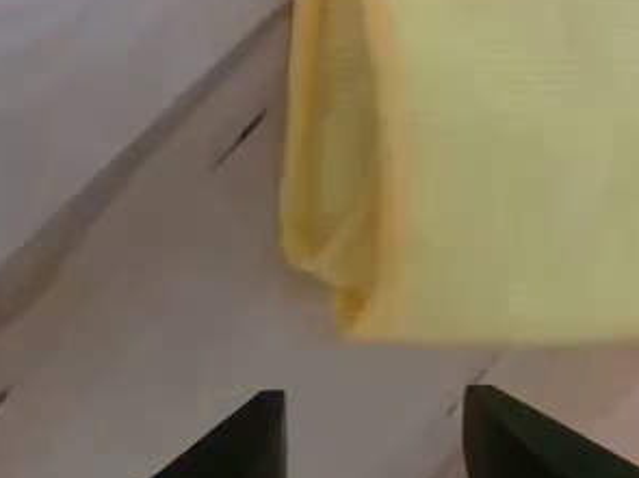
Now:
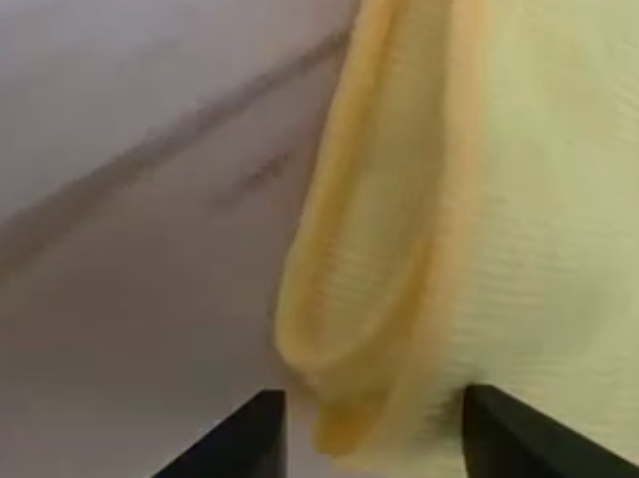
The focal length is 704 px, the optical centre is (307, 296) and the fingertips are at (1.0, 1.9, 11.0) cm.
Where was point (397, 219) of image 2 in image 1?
[365, 137]
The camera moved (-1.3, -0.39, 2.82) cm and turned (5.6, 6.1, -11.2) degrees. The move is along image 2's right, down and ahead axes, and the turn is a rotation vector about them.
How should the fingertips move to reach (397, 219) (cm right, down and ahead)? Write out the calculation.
In image 1: (365, 137)
Lens distortion: small
With the camera's turn undone = (365, 137) rotated by (-5.6, -6.1, 11.2) degrees = (312, 215)
Disparity in x = 312 - 397 = -85 px
Pixels from centre = 312 - 307 = 5 px
Depth = (focal length * move right - pixels from centre * move ahead) / disparity = (704 * (-1.3) - 5 * 2.82) / (-85) = (-915.2 - 14.1) / (-85) = -929.3 / (-85) = 10.9 cm
Right of the camera = (x - centre x) * depth / focal length = (397 - 307) * 10.9 / 704 = 1.4 cm
Down from the camera = (y - centre y) * depth / focal length = (219 - 296) * 10.9 / 704 = -1.2 cm
From the fingertips = (right, down, depth) - fingertips = (1.4, -1.2, 10.9) - (1.0, 1.9, 11.0) = (0.4, -3.1, -0.1) cm
If I closed now, would that point be between the fingertips? no
